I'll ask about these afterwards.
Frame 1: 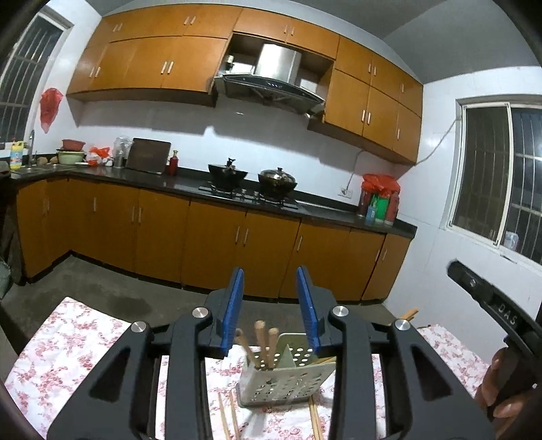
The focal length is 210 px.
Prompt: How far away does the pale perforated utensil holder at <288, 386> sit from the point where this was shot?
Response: Roughly 0.8 feet.

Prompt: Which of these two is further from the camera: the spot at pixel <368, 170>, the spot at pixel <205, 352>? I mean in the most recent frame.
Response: The spot at pixel <368, 170>.

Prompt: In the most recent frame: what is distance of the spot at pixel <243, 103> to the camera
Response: Roughly 5.5 feet.

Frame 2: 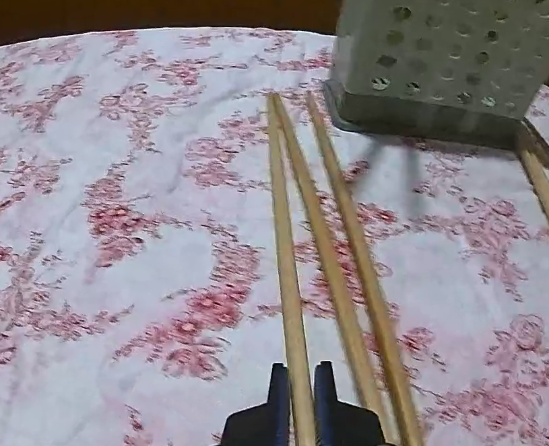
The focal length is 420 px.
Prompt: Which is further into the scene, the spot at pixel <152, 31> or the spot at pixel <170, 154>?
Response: The spot at pixel <152, 31>.

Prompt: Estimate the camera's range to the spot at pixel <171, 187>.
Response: Roughly 0.6 feet.

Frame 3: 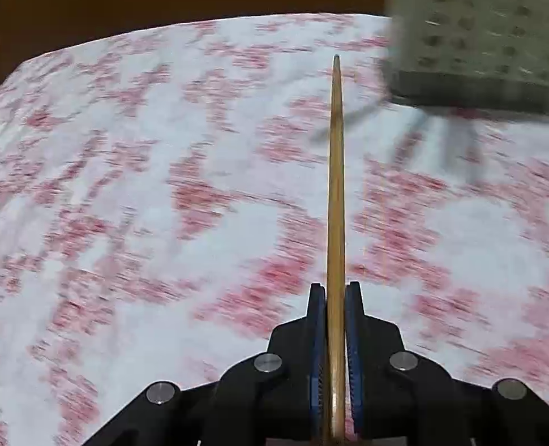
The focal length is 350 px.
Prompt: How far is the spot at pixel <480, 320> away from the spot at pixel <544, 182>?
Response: Roughly 0.3 feet.

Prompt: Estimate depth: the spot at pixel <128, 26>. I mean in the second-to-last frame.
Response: Roughly 4.0 feet.

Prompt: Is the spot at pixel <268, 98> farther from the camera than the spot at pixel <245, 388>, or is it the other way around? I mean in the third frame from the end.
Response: The spot at pixel <268, 98>.

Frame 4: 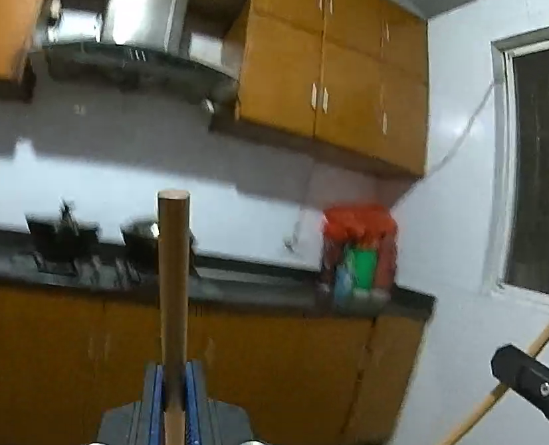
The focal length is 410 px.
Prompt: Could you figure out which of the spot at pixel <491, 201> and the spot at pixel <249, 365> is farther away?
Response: The spot at pixel <491, 201>.

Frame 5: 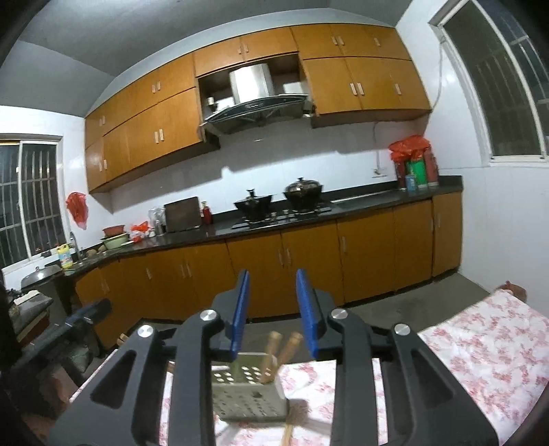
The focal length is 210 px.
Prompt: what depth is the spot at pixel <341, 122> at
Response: Roughly 5.4 feet.

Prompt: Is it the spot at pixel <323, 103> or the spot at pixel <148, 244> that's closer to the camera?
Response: The spot at pixel <323, 103>.

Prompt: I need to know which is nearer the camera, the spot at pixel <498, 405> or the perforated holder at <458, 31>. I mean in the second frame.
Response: The spot at pixel <498, 405>.

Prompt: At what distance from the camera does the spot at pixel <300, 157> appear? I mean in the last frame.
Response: Roughly 6.0 feet.

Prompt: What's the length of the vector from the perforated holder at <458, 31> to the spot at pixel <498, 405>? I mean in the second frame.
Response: Roughly 0.6 feet.

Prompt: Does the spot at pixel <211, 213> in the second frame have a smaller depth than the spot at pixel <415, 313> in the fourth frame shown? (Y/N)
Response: Y.

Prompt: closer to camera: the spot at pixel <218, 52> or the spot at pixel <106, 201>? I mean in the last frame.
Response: The spot at pixel <218, 52>.

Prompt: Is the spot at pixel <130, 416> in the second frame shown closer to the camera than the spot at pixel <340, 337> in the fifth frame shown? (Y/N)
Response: N.

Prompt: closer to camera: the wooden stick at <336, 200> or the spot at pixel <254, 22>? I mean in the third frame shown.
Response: The wooden stick at <336, 200>.

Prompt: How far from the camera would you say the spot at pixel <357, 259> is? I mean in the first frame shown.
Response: Roughly 5.2 feet.

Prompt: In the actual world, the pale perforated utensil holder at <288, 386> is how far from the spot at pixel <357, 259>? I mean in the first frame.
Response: Roughly 5.0 feet.

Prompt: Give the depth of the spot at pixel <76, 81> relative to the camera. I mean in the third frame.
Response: Roughly 0.9 feet.

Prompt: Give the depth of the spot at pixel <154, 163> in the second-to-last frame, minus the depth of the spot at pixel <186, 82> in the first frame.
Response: 2.1 feet.

